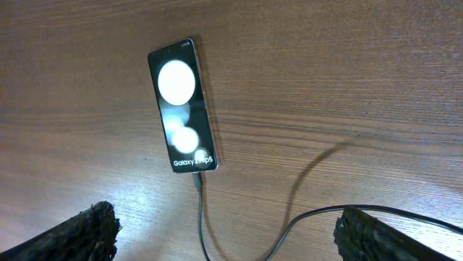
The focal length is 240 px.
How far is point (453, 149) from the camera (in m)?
0.209
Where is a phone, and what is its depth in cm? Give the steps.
Location: (172, 61)
Endpoints: (169, 45), (197, 171)
Apparent size = √((197 − 169)² + (171 − 45)²) = 129 px
Physical size ≈ 16.5 cm
Depth = focal length × physical size / apparent size = 240 × 16.5 / 129 = 30.7 cm
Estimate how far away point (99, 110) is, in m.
0.369
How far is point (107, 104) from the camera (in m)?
0.361
